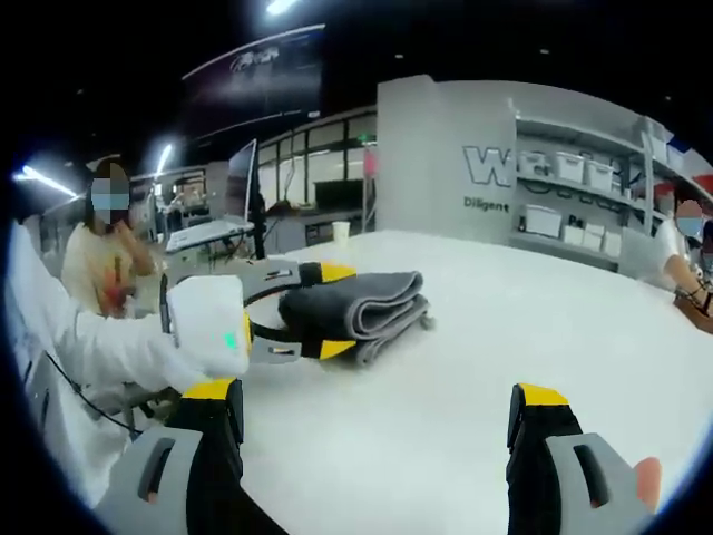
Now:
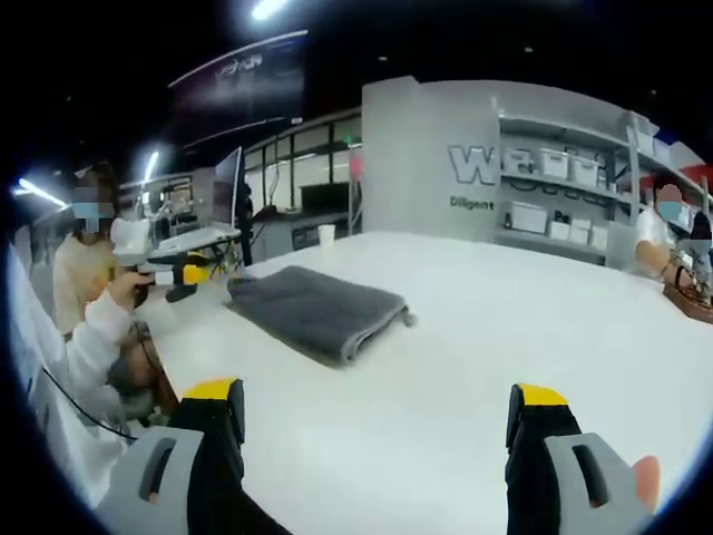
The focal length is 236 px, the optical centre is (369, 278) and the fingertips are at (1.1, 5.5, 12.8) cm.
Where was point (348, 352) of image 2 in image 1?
[364, 356]
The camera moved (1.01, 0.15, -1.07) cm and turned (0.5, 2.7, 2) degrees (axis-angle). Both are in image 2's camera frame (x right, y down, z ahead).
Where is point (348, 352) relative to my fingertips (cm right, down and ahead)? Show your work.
Same point in image 1: (364, 356)
Lens distortion: small
Without the rotation = (364, 356) rotated by (-0.5, -2.7, -2) degrees = (356, 359)
Shift in x = 356 − 348 = 8 px, too small to triangulate
Depth ≈ 27.7 cm
Right of the camera ≈ -2.6 cm
Down from the camera ≈ 9.1 cm
From the fingertips = (right, down, depth) − fingertips = (-2.6, 9.1, 27.7) − (1.1, 5.5, 12.8) = (-3.7, 3.6, 14.9) cm
Would closing now pinch that exact spot? no
